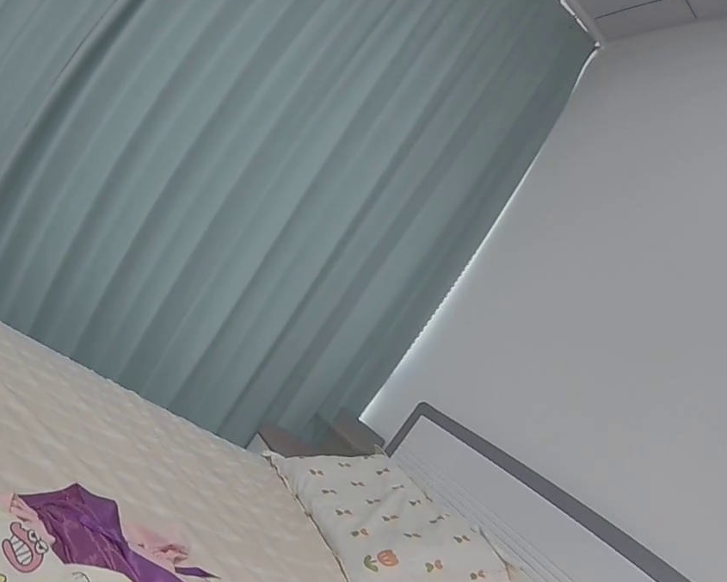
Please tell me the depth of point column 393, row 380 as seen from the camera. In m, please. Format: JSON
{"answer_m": 1.85}
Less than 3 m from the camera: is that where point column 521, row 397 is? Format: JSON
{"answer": true}
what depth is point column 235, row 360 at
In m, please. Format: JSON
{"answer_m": 1.60}
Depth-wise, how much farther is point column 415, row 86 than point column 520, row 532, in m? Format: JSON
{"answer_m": 0.81}
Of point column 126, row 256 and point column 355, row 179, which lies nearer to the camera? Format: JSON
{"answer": "point column 126, row 256"}
